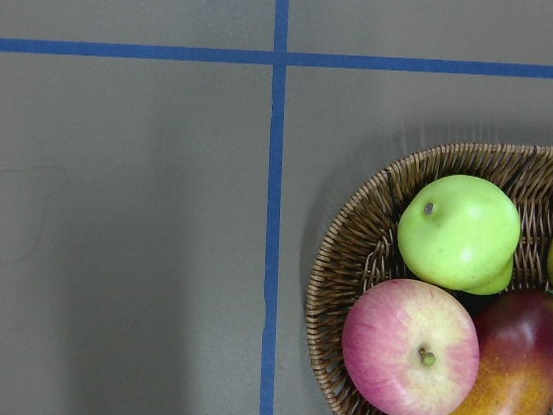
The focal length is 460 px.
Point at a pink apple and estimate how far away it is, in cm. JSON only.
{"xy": [410, 338], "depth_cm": 27.3}
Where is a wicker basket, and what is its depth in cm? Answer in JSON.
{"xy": [356, 257], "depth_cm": 33.6}
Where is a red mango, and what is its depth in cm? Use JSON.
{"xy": [524, 328], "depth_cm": 28.7}
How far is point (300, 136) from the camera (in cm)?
34.9
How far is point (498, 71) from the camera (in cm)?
35.7
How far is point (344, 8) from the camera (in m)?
0.353
